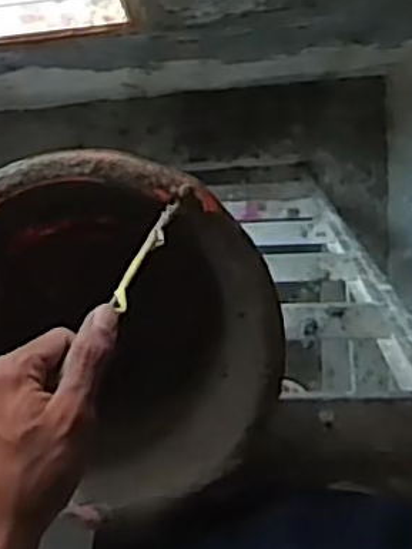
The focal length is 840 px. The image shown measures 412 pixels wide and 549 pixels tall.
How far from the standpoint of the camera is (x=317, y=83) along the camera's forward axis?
8.331 feet

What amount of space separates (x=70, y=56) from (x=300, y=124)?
0.919m

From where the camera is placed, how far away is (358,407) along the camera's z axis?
34.36 inches

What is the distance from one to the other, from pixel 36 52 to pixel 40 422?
159.0 centimetres

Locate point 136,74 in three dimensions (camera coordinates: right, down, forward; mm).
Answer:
(-193, -556, 2312)

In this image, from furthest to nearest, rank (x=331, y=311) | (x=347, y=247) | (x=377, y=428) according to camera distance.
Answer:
(x=347, y=247) → (x=331, y=311) → (x=377, y=428)

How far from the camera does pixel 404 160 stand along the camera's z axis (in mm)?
2521

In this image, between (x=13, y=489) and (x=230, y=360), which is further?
(x=230, y=360)

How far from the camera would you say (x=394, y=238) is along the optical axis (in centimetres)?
250.6

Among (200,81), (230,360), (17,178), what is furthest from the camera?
(200,81)

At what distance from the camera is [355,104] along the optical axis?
2566 millimetres

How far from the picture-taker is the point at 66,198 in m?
0.796

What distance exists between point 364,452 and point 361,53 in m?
1.717

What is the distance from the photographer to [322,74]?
2455 millimetres

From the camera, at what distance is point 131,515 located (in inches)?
26.21

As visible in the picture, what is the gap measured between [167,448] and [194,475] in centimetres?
4.8

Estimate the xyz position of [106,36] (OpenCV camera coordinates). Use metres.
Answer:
(-0.212, -0.510, 1.764)

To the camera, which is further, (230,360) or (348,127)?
(348,127)

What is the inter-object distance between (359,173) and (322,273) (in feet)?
3.813

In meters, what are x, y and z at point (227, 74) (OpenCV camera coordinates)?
(0.064, -0.588, 2.466)

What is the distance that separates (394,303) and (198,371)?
540mm

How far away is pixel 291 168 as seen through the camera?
2665 mm

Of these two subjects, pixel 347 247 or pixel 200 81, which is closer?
pixel 347 247
